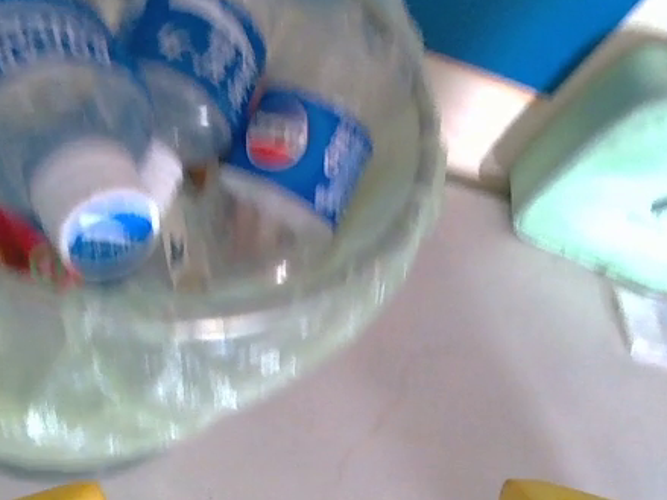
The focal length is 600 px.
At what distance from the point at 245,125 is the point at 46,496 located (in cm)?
19.0

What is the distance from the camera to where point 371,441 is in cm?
48.9

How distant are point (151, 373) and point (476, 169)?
639 mm

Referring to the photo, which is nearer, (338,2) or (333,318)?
(333,318)

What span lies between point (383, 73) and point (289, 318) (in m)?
0.177

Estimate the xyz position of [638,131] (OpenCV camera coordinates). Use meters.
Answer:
(0.288, -0.111, 0.590)

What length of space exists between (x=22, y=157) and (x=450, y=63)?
53.0 centimetres

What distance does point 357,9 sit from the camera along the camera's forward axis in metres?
0.330

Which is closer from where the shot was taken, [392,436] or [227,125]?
[227,125]

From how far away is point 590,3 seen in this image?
0.584 meters

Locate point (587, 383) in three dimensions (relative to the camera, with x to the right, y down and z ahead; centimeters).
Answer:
(26.6, 14.1, 63.7)

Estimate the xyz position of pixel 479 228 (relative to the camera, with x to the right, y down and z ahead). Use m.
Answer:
(0.167, -0.023, 0.703)

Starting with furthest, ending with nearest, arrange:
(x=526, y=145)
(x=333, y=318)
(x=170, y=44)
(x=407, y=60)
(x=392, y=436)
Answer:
(x=526, y=145) > (x=392, y=436) > (x=407, y=60) > (x=170, y=44) > (x=333, y=318)

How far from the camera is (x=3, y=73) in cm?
16.6

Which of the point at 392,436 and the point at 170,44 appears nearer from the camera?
the point at 170,44

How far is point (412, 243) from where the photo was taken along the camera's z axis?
0.746 ft

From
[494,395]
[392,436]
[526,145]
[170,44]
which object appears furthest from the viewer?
[526,145]

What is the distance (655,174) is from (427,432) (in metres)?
0.354

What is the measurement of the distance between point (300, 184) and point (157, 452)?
26.3cm

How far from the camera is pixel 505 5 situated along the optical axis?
22.77 inches

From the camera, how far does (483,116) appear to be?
687 millimetres

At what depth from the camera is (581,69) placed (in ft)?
2.114

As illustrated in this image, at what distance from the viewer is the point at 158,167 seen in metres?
0.218
